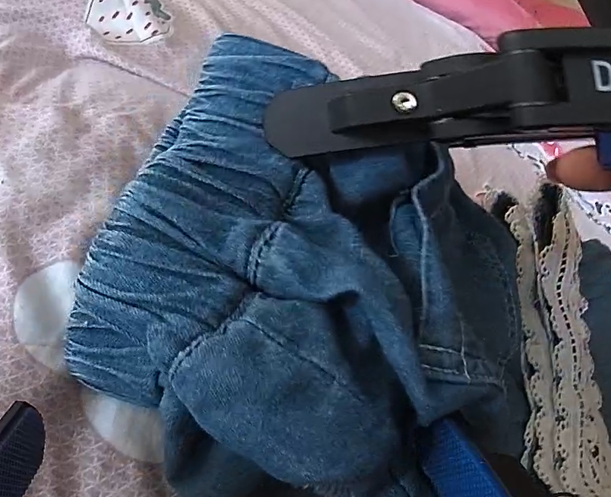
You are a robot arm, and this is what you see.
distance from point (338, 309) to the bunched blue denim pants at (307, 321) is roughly 0.9 cm
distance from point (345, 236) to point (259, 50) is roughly 6.1 cm
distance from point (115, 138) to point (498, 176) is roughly 31.5 cm
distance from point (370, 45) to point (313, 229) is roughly 38.2 cm
